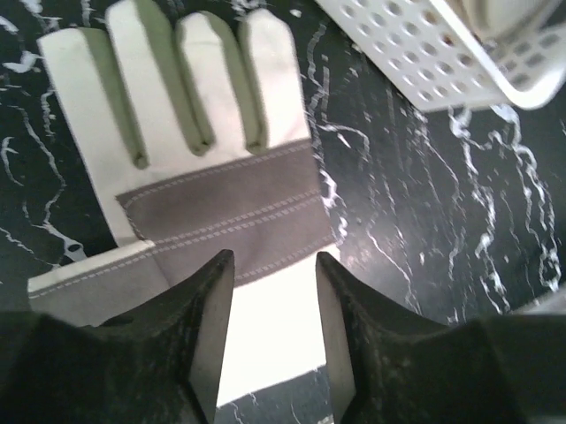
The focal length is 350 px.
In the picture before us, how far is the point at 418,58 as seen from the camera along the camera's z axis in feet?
0.659

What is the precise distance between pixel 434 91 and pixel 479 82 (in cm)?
3.5

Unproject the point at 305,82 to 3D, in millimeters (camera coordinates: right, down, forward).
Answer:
(20, -89, 232)

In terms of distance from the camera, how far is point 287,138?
222 millimetres

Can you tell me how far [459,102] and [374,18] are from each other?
0.073 meters

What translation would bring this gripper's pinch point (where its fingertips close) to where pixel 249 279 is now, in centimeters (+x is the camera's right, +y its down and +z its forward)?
(-1.7, 2.4, 7.9)

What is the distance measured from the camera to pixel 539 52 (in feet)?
0.632

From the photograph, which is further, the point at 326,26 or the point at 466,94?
the point at 326,26

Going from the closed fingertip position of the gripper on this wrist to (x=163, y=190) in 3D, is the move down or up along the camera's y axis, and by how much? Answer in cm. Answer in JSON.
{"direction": "up", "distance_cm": 3.3}

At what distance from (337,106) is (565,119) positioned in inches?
8.40

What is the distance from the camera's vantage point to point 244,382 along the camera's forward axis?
24.2 cm

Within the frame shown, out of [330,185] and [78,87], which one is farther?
[330,185]

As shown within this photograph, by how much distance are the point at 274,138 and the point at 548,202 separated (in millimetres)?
258

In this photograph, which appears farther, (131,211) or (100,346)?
(131,211)

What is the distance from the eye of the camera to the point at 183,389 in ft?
0.228

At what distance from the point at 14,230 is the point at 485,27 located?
0.993 feet

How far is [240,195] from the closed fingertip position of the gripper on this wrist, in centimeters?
7.9

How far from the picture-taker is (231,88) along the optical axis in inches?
8.24

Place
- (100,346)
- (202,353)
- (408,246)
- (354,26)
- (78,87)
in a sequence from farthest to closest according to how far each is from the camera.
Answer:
(408,246) → (354,26) → (78,87) → (202,353) → (100,346)

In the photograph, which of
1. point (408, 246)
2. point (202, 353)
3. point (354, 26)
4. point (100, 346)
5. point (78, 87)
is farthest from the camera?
point (408, 246)

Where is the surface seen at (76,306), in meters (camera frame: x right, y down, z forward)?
(-0.113, 0.051, 0.194)

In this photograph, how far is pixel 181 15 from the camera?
0.680 feet

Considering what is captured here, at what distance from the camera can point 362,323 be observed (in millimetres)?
72

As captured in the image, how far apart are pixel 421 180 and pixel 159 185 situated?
0.190 metres

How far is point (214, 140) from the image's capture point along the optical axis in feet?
0.686

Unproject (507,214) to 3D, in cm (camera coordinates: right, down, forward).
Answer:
(19.6, -0.1, 29.2)

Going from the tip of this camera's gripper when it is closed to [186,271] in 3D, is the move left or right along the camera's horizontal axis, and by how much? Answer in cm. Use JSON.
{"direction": "left", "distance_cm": 5.5}
